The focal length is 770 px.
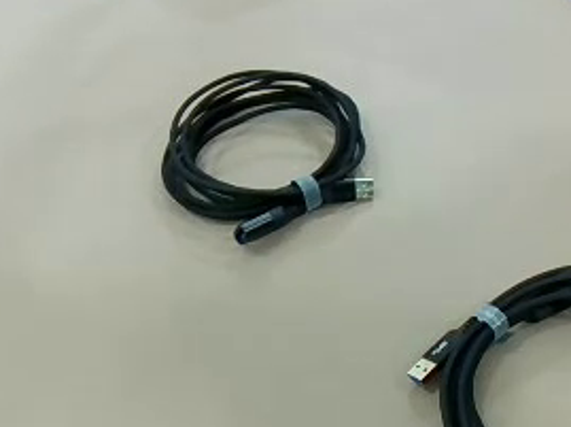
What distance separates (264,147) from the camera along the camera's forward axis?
1.750 feet

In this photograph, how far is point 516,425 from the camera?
0.354 meters

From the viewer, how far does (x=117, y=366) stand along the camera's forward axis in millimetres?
416

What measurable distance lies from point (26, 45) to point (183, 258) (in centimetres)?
35.8

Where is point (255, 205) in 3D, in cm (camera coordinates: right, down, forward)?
(-1.9, -0.5, 47.6)

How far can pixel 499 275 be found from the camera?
424 millimetres

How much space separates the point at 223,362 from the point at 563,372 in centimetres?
18.1

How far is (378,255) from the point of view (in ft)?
1.466

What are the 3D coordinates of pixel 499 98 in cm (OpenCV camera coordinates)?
(15.5, -8.6, 54.1)

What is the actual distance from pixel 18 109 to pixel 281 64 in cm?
22.5

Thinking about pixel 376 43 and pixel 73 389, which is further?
pixel 376 43

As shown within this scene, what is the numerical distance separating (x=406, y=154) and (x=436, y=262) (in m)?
0.099

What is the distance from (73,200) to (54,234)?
0.107ft

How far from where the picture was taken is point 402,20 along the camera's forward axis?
0.634m

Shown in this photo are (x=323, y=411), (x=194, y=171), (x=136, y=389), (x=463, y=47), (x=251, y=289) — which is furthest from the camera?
(x=463, y=47)

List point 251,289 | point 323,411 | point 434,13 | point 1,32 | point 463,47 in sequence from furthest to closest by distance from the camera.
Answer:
point 1,32 > point 434,13 > point 463,47 > point 251,289 > point 323,411

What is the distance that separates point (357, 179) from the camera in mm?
480

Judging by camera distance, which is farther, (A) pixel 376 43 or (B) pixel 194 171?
(A) pixel 376 43

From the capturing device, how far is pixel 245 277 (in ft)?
1.478

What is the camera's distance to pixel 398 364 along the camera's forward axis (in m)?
0.391

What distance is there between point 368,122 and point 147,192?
0.162 metres

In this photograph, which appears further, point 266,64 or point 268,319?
point 266,64

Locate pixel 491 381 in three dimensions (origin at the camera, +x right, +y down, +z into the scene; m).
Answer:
(0.105, 0.085, 0.374)
